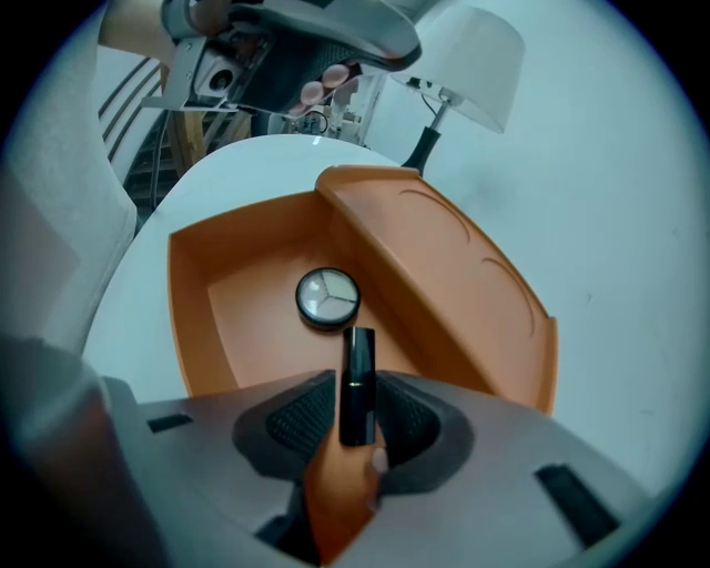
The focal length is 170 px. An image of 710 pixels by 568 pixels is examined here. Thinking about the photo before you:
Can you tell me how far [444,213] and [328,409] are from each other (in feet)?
0.67

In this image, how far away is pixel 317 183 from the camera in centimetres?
11.9

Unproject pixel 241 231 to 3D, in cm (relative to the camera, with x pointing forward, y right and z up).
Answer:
(11.2, -9.0, 4.2)

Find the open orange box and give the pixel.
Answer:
(194, 288)

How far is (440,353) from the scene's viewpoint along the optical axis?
0.10m

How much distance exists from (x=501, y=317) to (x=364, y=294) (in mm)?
111

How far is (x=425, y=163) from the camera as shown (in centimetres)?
28.4

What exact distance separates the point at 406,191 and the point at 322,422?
20.9cm

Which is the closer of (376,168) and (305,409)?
(305,409)

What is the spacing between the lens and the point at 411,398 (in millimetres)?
67

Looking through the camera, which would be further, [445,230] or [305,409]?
[445,230]

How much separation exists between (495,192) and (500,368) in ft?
1.15

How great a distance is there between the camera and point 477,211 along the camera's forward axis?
11.70 inches

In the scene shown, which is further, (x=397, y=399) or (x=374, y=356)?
(x=374, y=356)

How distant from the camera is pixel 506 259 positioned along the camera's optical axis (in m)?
0.14

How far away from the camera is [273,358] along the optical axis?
103 mm

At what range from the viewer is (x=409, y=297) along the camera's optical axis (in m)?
0.10

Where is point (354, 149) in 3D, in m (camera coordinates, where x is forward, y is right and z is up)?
(0.411, -0.006, 0.400)

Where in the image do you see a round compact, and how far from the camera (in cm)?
(328, 298), 12.4 cm
